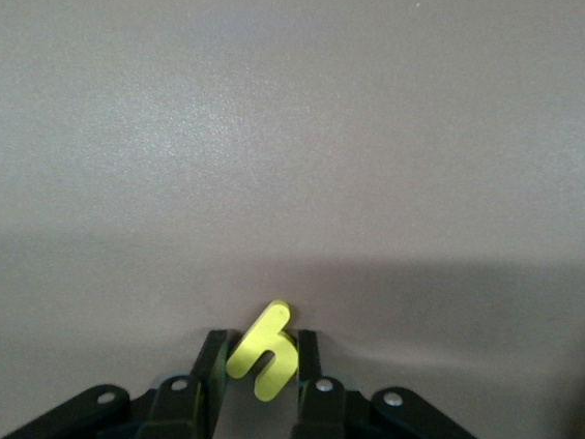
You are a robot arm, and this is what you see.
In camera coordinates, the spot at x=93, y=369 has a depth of 167 millimetres.
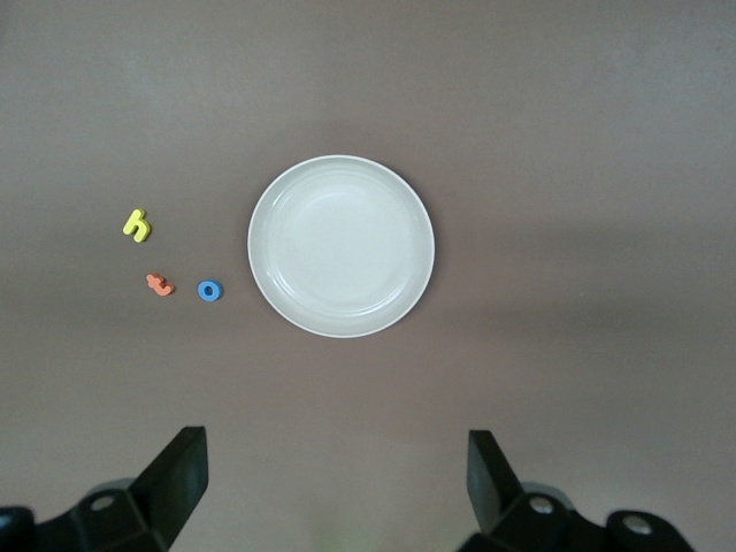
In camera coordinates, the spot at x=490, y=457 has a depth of 127 millimetres.
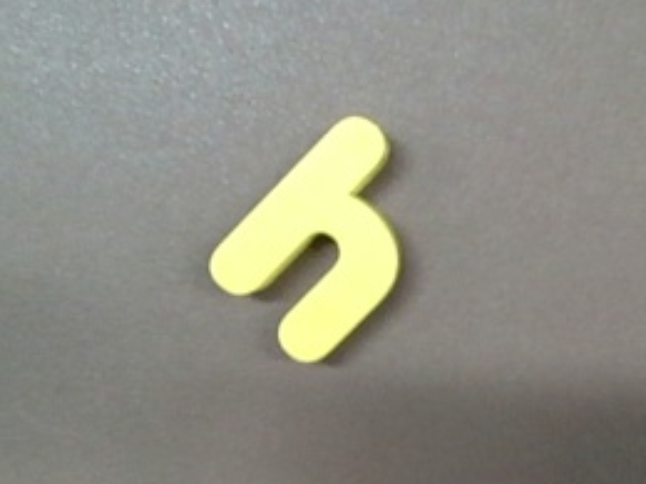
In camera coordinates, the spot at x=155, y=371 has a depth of 158 millimetres.
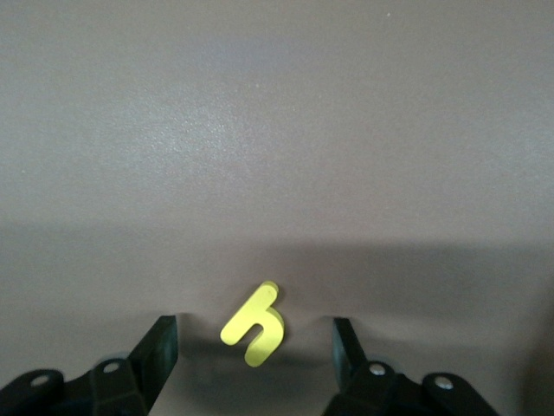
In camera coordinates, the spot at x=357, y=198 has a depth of 151 millimetres.
